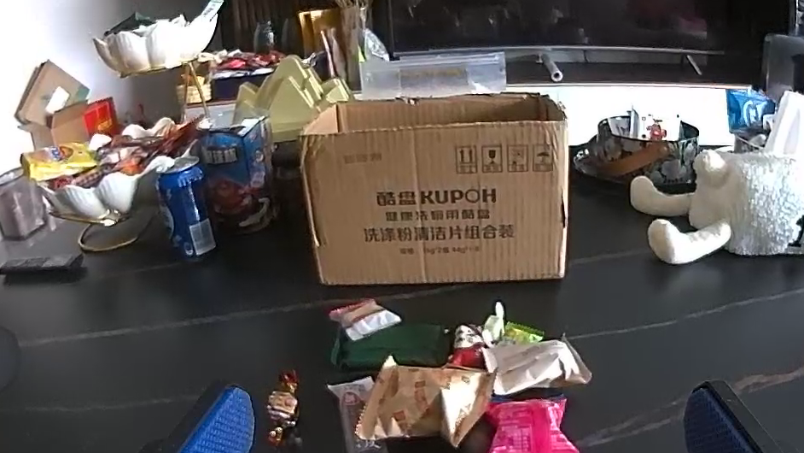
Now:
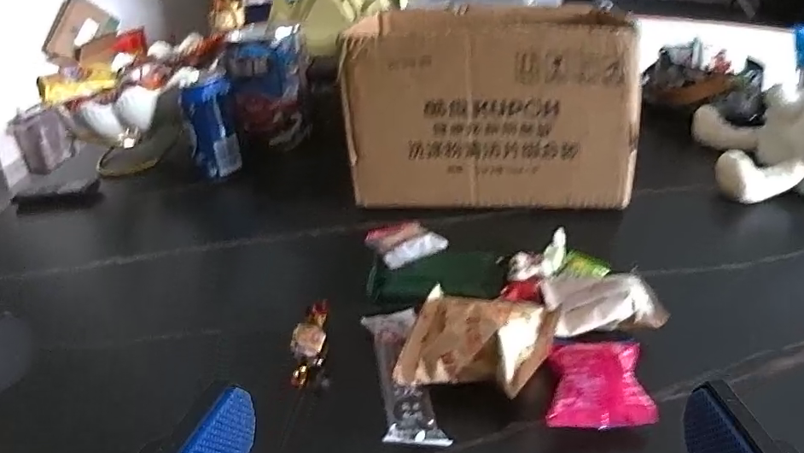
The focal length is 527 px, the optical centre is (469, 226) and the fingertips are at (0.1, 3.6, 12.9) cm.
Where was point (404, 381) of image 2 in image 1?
[364, 436]
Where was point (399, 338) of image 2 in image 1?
[359, 400]
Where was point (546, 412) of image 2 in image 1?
out of view
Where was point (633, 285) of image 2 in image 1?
[561, 348]
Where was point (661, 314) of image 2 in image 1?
[586, 372]
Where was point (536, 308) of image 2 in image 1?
[475, 373]
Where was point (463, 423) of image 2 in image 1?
out of view
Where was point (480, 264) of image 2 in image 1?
[429, 335]
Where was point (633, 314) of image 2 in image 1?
[562, 373]
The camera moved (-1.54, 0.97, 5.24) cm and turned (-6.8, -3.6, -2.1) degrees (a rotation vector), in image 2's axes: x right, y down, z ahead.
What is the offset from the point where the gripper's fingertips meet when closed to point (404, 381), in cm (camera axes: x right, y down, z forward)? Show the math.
In image 1: (364, 436)
Lens distortion: too large to triangulate
Estimated depth: about 27.1 cm
Right of the camera: about -3.5 cm
Down from the camera: about 8.3 cm
From the fingertips = (right, down, depth) - fingertips = (-3.5, 8.3, 27.1) - (0.1, 3.6, 12.9) = (-3.6, 4.7, 14.2) cm
If I closed now, would that point be between the fingertips? no
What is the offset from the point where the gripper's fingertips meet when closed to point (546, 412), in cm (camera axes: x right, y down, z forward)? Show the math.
In image 1: out of view, so can't triangulate
Estimated depth: about 24.6 cm
Right of the camera: about 3.8 cm
Down from the camera: about 9.1 cm
From the fingertips = (right, down, depth) - fingertips = (3.8, 9.1, 24.6) - (0.1, 3.6, 12.9) = (3.7, 5.5, 11.7) cm
If I closed now, would that point be between the fingertips? no
